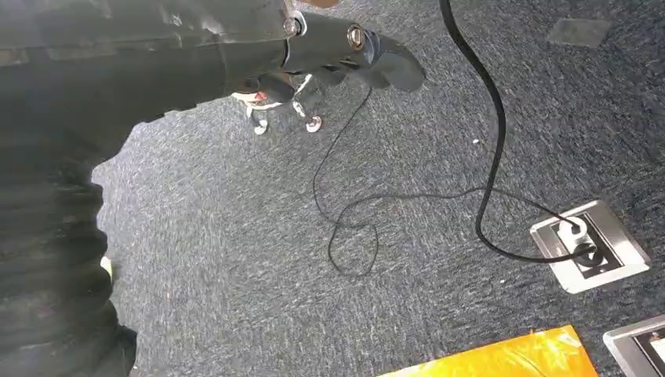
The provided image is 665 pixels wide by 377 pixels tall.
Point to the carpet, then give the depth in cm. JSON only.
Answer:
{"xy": [236, 258], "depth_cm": 96.1}

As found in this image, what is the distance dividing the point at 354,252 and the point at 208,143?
0.786m

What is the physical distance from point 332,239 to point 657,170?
0.596 meters

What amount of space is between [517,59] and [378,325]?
2.074ft

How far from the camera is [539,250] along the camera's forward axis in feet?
1.867

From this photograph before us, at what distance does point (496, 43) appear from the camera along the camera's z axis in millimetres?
772

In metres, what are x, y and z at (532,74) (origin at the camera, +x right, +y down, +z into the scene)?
(0.415, -0.240, 0.698)

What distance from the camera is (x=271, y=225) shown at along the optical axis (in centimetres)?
93.4

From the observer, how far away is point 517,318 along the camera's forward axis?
1.803 feet

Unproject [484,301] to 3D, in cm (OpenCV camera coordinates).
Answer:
(26.4, 19.2, 58.6)

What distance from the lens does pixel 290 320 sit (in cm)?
78.4

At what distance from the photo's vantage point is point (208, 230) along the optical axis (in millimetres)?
1077

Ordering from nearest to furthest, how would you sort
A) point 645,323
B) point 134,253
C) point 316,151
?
1. point 645,323
2. point 316,151
3. point 134,253

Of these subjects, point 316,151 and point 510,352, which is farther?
point 316,151

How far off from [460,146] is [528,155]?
0.130 meters

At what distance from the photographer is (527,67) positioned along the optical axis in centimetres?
71.0

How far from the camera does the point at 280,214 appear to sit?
934mm

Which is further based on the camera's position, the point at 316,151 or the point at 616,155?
the point at 316,151
